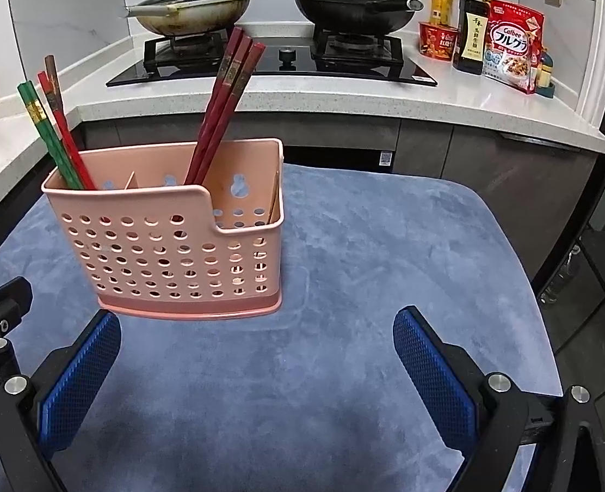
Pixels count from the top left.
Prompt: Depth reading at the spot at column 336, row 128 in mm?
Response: 623 mm

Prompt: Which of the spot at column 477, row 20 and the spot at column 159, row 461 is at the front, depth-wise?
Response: The spot at column 159, row 461

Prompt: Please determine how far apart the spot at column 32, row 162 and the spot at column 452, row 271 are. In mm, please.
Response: 672 mm

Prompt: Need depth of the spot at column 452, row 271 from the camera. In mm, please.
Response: 355 mm

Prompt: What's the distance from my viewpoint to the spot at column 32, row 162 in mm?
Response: 443 mm

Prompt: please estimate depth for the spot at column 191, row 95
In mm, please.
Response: 559 mm

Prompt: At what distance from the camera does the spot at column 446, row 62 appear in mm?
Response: 847 mm

